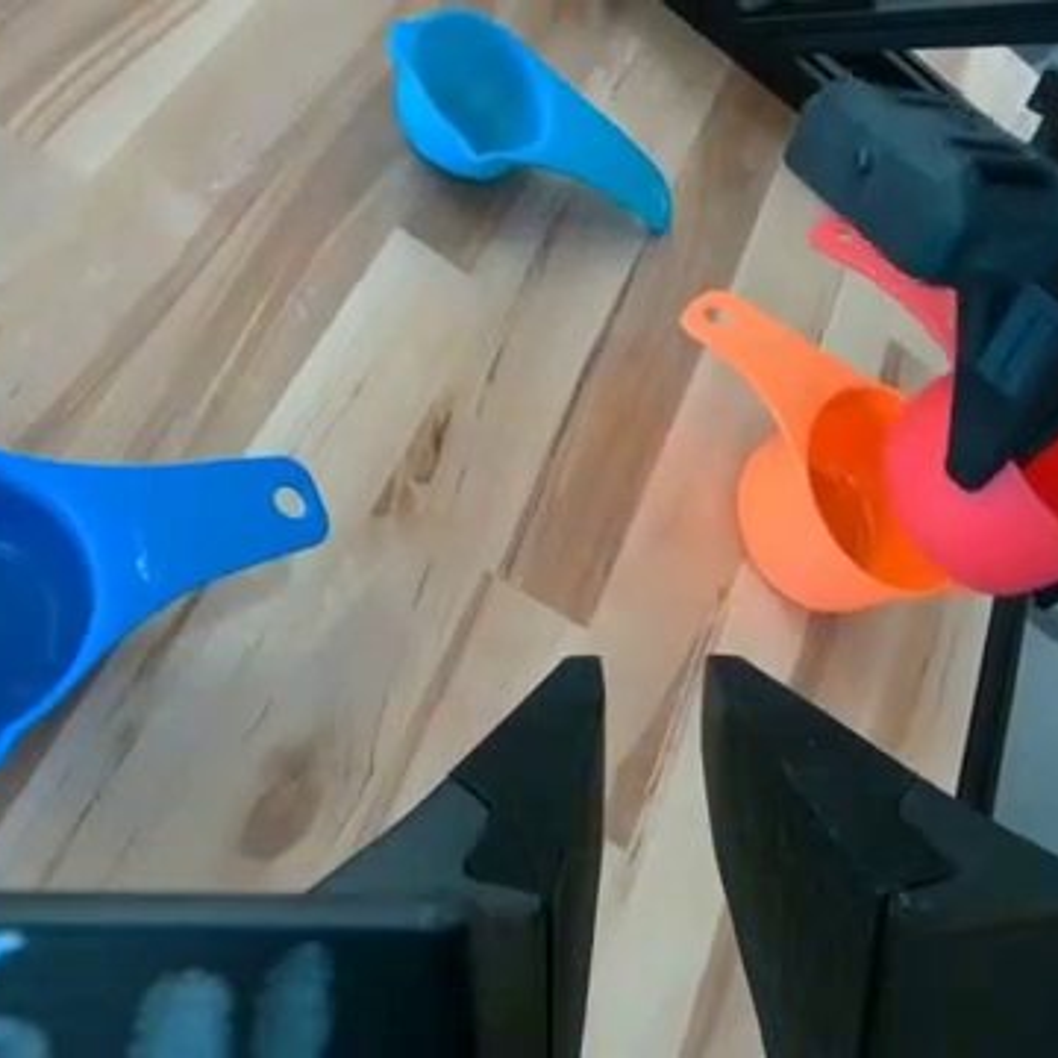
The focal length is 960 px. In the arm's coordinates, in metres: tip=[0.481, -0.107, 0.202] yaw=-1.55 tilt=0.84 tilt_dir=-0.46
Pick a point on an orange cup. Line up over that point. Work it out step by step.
Orange cup: at (824, 504)
Going straight down, the gripper lands at: (295, 827)
Gap right in the image ≈ 0.175 m
Gap up in the image ≈ 0.119 m
Image right, in the arm's axes = (cos(yaw), sin(yaw)) = (cos(-1.55), sin(-1.55)) = (0.021, -1.000)
Image up, in the arm's axes = (-sin(yaw), cos(yaw)) = (1.000, 0.021)
Move = gap right × image right + gap up × image up = 0.175 × (0.021, -1.000) + 0.119 × (1.000, 0.021) = (0.123, -0.173) m
Target = tip + move = (0.481, -0.107) + (0.123, -0.173) = (0.604, -0.280) m
Length of the move = √(0.123² + (-0.173)²) = 0.212 m
Lined up before the move (within 0.02 m)? 0.212 ≥ 0.02, so no
